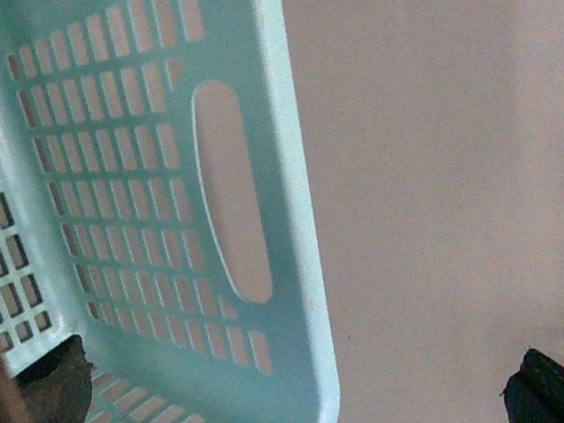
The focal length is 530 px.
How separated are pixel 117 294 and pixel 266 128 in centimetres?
16.7

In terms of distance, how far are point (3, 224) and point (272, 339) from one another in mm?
185

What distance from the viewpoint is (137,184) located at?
0.286m

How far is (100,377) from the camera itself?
33.6 cm

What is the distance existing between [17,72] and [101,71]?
0.229 feet

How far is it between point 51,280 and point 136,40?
0.586 ft

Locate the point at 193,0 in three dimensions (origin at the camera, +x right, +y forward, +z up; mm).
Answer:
(-37, 226, 87)

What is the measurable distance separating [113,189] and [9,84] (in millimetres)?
90

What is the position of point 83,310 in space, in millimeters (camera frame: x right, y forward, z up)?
(-136, 352, -68)

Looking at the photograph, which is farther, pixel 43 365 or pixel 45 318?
pixel 45 318

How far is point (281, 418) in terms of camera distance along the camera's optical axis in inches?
11.04

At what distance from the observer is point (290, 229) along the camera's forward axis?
0.237m

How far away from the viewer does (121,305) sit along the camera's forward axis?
1.084 feet

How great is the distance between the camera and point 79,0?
253mm

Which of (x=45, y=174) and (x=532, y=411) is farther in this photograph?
(x=45, y=174)

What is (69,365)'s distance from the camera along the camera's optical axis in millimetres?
91

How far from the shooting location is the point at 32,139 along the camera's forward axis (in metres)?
0.317

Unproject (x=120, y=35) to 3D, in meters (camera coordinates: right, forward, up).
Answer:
(-0.077, 0.255, 0.083)

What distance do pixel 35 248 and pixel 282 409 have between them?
0.190 meters

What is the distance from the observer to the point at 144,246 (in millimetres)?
301
